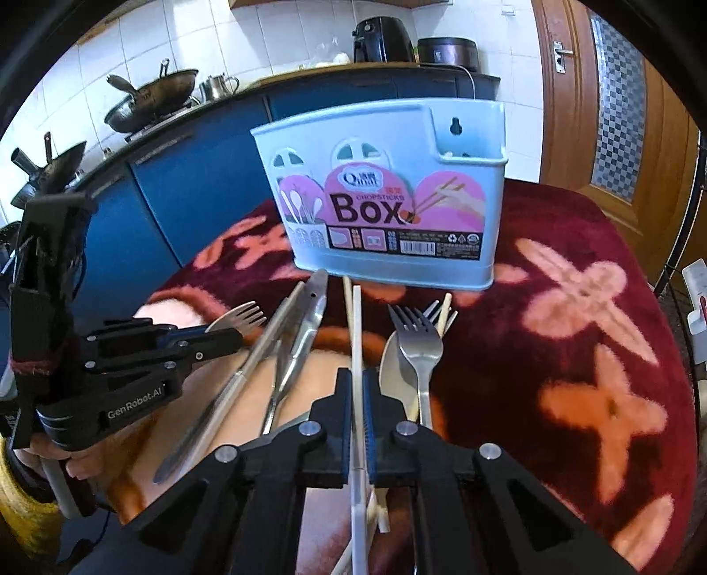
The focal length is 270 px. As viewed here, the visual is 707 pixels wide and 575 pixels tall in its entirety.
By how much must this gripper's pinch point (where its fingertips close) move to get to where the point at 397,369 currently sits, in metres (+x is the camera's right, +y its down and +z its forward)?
(0.023, -0.002, 0.019)

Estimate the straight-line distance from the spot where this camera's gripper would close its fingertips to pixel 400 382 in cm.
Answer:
2.8

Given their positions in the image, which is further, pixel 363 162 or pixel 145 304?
pixel 145 304

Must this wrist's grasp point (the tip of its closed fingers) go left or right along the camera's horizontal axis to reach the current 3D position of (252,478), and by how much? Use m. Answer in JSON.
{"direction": "left", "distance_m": 0.028}

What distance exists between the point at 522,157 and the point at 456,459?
163.2 cm

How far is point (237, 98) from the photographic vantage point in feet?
1.548

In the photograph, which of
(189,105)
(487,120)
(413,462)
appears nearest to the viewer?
(413,462)

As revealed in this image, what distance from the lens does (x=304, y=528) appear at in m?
0.098

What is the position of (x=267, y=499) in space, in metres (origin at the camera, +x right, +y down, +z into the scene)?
(-0.019, 0.042, 0.046)

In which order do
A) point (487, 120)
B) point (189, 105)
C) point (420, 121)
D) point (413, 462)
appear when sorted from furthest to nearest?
point (189, 105) > point (487, 120) > point (420, 121) > point (413, 462)

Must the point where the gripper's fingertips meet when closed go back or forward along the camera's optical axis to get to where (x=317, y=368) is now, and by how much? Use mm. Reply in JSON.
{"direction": "forward", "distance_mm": 36}

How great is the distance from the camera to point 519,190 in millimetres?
322

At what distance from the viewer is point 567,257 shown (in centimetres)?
20.9

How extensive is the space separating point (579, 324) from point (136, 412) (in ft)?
0.916

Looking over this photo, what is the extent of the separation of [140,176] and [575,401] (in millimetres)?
800

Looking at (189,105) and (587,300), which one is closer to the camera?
(587,300)

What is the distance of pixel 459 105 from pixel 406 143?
7.3cm

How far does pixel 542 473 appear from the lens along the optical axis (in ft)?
0.302

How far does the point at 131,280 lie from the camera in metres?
0.540

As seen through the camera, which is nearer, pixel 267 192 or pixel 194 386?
pixel 194 386

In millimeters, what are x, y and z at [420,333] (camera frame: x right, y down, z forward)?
(38, 15, 152)

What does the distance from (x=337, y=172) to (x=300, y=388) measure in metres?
0.143

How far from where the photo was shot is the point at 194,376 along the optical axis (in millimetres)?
175

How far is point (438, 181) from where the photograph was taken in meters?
0.152

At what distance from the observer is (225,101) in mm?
459

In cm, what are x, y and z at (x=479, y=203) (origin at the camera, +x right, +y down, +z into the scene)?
(8.1, -6.7, 15.4)

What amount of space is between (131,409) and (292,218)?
19.0 cm
